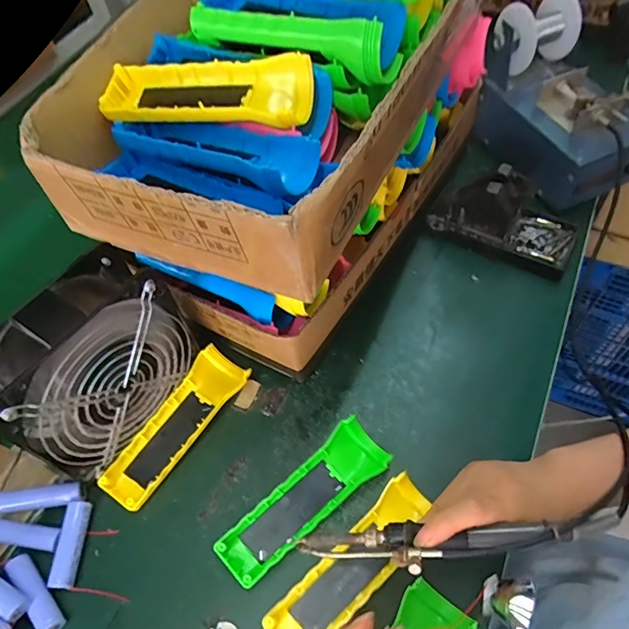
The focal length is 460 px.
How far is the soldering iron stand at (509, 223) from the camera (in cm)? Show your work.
Edges: (436, 202), (570, 257)
Physical span parallel to the image plane ≈ 15.6 cm
Apparent span = √((570 − 436)² + (257 − 202)²) = 145 px
Depth = focal length × physical span ÷ apparent span = 460 × 15.6 ÷ 145 = 49.5 cm
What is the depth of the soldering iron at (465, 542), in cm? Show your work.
Edges: (297, 547), (617, 523)
Physical span parallel to the image plane ≈ 20.4 cm
Apparent span = √((617 − 297)² + (547 − 523)²) = 321 px
Depth = focal length × physical span ÷ apparent span = 460 × 20.4 ÷ 321 = 29.2 cm
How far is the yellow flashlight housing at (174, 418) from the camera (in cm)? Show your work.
Edges: (229, 360), (116, 501)
Physical span parallel to the image plane ≈ 16.4 cm
Apparent span = √((229 − 116)² + (501 − 360)²) = 181 px
Depth = focal length × physical span ÷ apparent span = 460 × 16.4 ÷ 181 = 41.7 cm
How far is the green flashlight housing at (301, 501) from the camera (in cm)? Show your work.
Edges: (230, 571), (371, 438)
Physical span parallel to the image plane ≈ 16.0 cm
Apparent span = √((371 − 230)² + (571 − 438)²) = 194 px
Depth = focal length × physical span ÷ apparent span = 460 × 16.0 ÷ 194 = 37.9 cm
